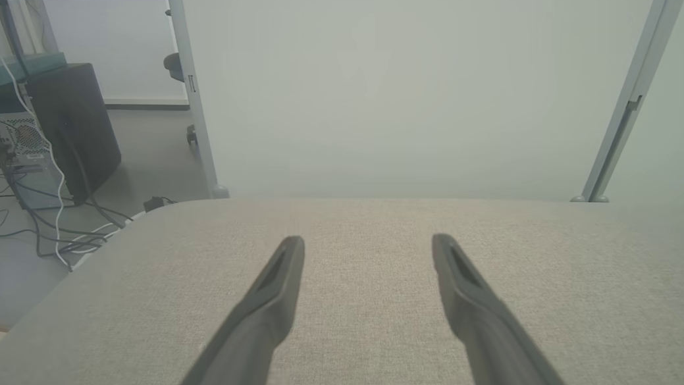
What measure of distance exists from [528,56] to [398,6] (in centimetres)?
30.4

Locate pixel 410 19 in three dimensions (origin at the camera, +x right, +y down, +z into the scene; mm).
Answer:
(142, -354, 675)

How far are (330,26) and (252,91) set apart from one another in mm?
225

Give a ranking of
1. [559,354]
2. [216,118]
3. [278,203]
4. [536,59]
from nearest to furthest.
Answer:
1. [559,354]
2. [278,203]
3. [536,59]
4. [216,118]

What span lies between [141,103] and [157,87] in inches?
7.90

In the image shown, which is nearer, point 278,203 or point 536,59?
point 278,203

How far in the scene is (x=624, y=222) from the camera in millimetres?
426

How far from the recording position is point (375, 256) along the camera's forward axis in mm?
359

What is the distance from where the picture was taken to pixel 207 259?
0.372 metres

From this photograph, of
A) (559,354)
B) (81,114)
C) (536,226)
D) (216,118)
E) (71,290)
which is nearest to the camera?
(559,354)

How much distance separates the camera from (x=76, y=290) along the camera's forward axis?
13.57 inches

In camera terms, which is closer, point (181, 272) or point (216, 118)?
point (181, 272)

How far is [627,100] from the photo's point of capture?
2.314 feet

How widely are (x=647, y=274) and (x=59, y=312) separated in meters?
0.615

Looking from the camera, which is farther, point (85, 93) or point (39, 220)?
point (85, 93)

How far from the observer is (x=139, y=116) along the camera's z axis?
2642mm

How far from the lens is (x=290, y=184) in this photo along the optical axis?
86.3cm

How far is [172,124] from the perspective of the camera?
247.4 centimetres

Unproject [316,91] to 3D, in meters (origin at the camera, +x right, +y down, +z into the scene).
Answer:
(-0.053, -0.227, 0.755)

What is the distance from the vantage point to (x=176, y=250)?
397 mm

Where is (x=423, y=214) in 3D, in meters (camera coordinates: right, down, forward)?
(0.117, 0.032, 0.451)

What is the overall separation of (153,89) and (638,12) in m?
2.972

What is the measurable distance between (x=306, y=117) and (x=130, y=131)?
204.2 centimetres
